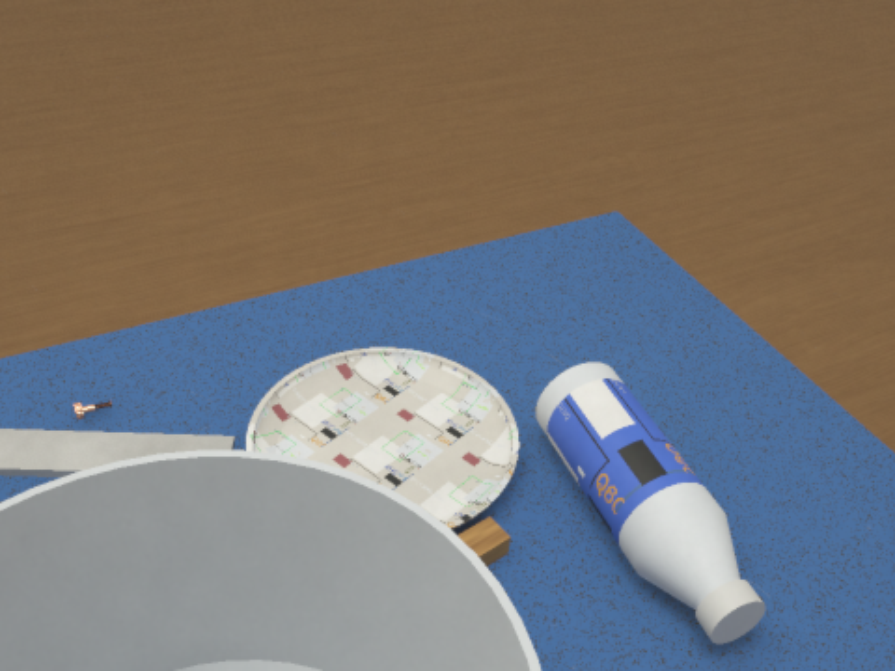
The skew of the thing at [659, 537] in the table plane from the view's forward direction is 24 degrees.
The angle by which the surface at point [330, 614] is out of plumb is 3 degrees.
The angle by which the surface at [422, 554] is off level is 90 degrees.
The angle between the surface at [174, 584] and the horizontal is 88 degrees.
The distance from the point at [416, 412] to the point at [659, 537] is 0.18 metres.
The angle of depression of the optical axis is 39 degrees.
